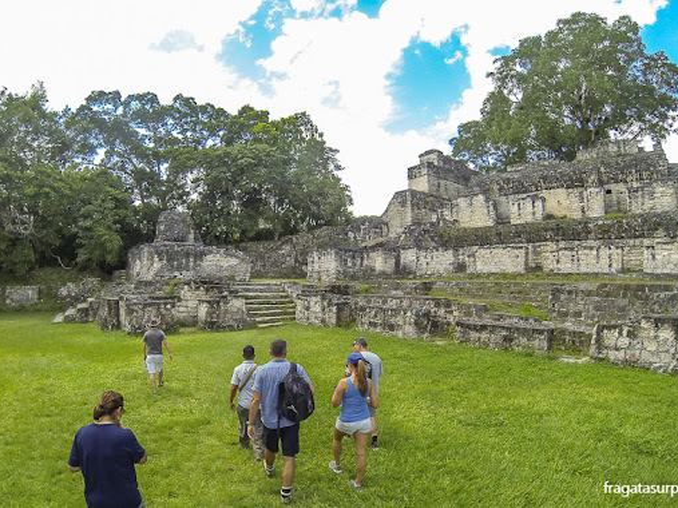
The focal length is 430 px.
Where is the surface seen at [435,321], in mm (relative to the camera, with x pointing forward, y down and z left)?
(11089, 1732, -2448)

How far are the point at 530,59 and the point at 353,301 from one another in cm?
2141

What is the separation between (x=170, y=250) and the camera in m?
18.3

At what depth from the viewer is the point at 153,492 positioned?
3.89 metres

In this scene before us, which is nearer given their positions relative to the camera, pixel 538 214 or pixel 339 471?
pixel 339 471

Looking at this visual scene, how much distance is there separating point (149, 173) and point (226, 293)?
57.0 ft

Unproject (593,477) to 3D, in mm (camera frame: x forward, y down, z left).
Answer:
(4075, 2073, -2341)

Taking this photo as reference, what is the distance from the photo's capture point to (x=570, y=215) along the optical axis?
63.4ft

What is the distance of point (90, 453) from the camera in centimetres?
272

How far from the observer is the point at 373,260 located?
1863 cm

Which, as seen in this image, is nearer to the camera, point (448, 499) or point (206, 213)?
point (448, 499)

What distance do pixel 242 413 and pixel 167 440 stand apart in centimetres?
105

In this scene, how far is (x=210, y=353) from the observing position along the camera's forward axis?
9807 mm

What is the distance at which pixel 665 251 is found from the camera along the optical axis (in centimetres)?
1292

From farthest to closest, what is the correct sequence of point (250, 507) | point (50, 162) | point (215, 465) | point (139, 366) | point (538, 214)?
point (50, 162) → point (538, 214) → point (139, 366) → point (215, 465) → point (250, 507)

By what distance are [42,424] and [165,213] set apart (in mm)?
15893

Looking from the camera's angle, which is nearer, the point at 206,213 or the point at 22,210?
the point at 22,210

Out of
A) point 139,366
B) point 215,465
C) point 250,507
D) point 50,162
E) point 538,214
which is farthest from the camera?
point 50,162

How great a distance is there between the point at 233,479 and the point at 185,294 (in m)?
10.3

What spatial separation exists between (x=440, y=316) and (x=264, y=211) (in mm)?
17469

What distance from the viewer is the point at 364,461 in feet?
13.0

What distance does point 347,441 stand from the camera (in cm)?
504

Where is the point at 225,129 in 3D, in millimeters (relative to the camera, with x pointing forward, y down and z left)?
(29051, -8599, 7857)
